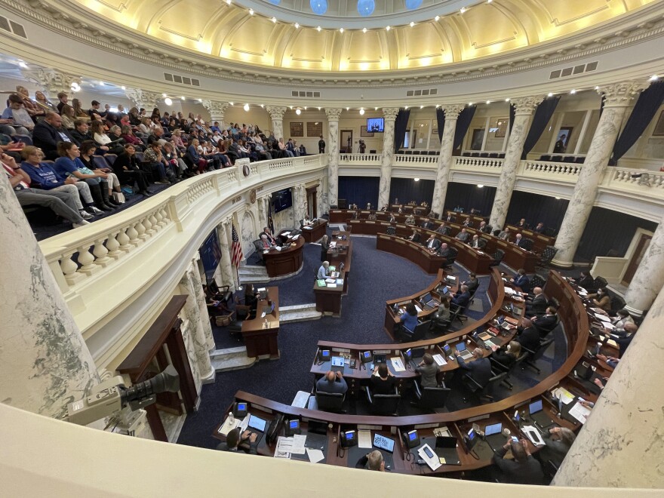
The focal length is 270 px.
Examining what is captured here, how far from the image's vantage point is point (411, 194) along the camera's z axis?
733 inches

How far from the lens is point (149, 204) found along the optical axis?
13.2 ft

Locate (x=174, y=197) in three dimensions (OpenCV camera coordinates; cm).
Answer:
(-274, -90, 476)

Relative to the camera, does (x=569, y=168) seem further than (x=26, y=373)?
Yes

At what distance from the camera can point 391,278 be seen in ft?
36.0

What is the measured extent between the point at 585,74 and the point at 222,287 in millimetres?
14884

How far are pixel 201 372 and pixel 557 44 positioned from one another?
52.5 feet

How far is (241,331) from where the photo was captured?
21.9 ft

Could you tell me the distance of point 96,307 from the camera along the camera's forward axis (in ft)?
8.61

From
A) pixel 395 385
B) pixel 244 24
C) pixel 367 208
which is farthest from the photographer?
pixel 367 208

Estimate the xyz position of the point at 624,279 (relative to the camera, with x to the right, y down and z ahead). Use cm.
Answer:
(1097, 115, 1025)

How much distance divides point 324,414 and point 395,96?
1623cm

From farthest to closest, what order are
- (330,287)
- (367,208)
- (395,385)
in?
(367,208), (330,287), (395,385)

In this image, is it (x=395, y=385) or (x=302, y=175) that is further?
(x=302, y=175)

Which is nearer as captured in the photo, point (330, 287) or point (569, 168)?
point (330, 287)

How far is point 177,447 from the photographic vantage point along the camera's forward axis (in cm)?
75

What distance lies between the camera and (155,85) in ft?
36.9

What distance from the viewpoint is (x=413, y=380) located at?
5.60m

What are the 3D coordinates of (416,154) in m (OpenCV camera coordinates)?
(5.65, -6.31, 18.19)

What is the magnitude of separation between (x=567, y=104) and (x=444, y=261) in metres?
9.93

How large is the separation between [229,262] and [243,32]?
12626 millimetres

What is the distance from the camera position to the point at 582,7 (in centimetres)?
1023

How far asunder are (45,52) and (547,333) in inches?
601
